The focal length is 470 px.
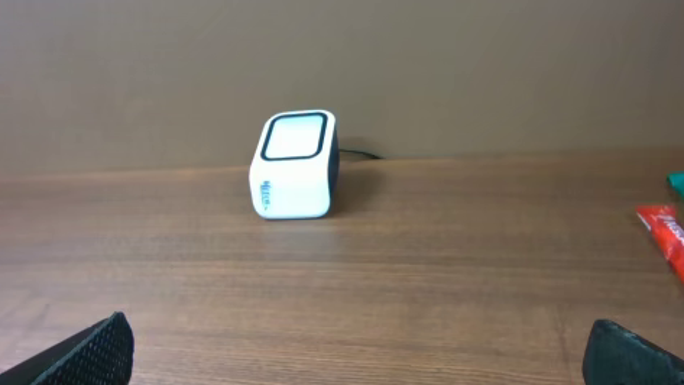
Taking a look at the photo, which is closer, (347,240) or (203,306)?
(203,306)

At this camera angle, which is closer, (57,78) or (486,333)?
(486,333)

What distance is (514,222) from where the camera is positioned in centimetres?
47.2

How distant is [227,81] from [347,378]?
43.7cm

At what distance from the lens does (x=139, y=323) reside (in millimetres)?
417

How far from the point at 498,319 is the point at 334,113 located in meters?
0.355

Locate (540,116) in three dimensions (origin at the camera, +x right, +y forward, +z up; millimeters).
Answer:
(247, 570, 95)

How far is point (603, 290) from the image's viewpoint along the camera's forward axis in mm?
371

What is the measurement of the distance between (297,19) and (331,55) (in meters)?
0.061

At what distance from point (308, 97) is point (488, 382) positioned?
420 millimetres

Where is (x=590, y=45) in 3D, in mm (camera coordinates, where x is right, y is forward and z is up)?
(287, 519, 169)

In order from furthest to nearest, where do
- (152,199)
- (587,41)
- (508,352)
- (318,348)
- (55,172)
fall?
(55,172), (152,199), (587,41), (318,348), (508,352)

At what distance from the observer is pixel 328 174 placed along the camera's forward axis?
0.523 meters

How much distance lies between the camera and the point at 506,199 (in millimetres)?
512

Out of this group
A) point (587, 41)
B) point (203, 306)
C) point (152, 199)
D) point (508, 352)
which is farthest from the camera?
point (152, 199)

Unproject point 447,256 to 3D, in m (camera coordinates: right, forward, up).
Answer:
(0.099, 0.438, -0.059)

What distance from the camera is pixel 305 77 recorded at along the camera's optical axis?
0.605 meters

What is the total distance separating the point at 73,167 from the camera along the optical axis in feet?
2.470

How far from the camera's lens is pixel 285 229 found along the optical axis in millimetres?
521

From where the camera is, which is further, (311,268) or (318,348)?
(311,268)

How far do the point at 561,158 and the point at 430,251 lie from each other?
0.248 m

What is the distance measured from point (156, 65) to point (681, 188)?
2.116ft

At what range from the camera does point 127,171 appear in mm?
734
